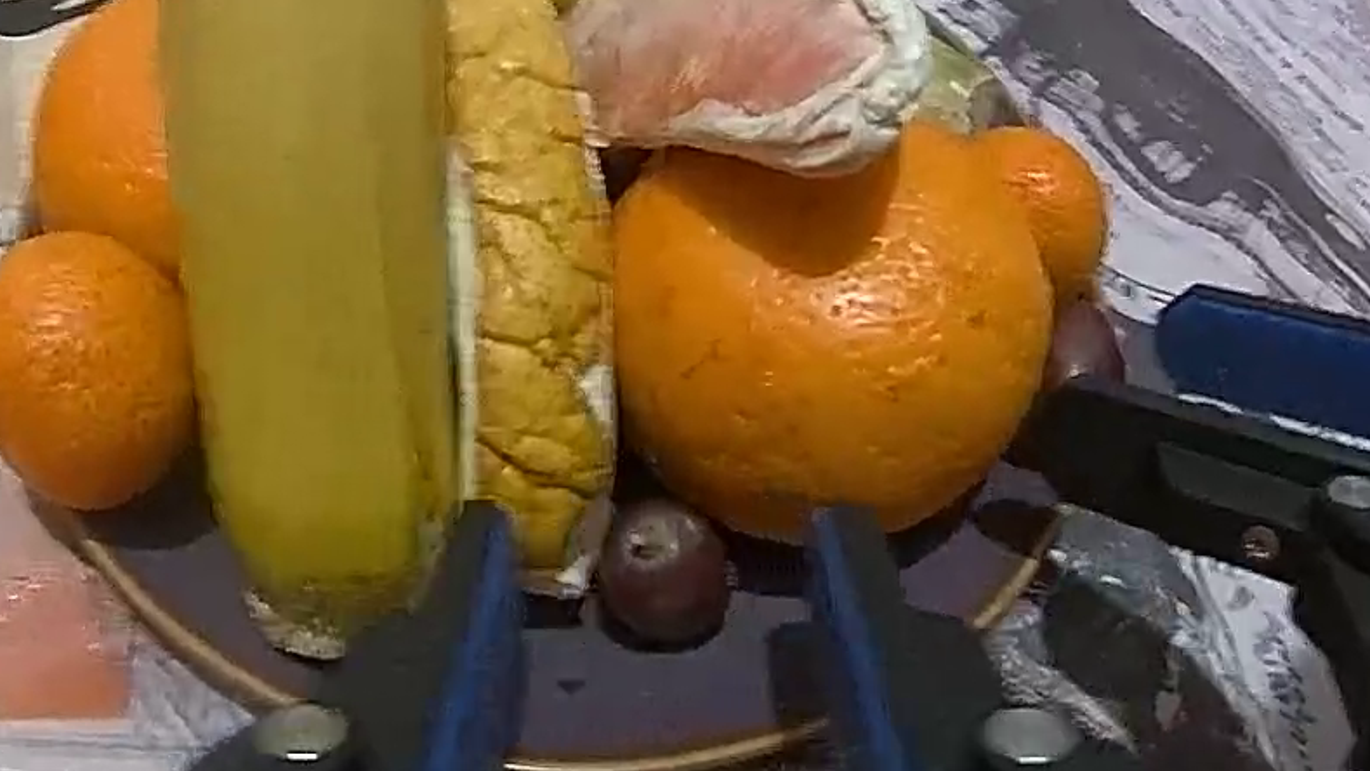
is a 4 centimetres opening between the fingers too small for the dark red grape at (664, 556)?
nope

Which vertical direction in the image is the dark red grape from the peeled citrus segment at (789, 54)? Answer up or down.
down

can you tell me if the peeled citrus segment is down or up from the dark plate at (615, 721) in the picture?
up

